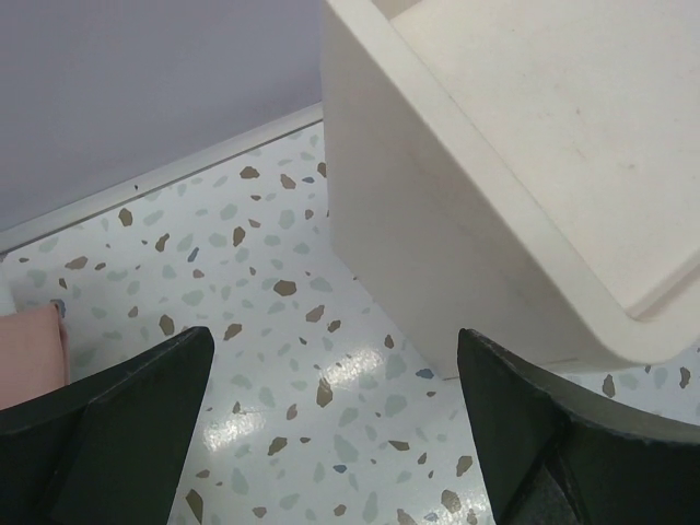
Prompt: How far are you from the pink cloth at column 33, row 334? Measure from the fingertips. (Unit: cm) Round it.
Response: Estimated at 23 cm.

